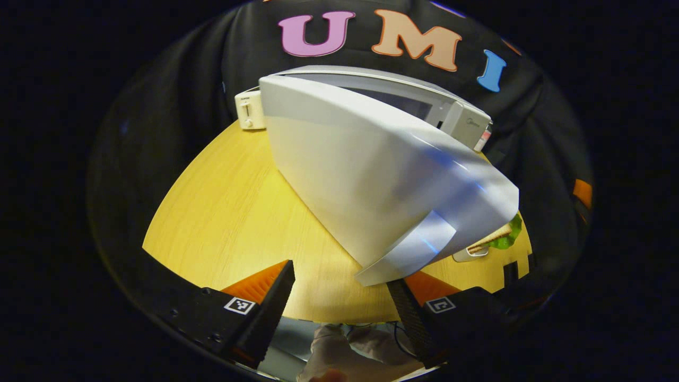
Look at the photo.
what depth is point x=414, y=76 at 44.1 cm.
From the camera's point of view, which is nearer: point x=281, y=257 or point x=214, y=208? Point x=281, y=257.
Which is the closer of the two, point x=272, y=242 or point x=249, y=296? Point x=249, y=296.
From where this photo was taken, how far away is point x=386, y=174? 10.4 cm.
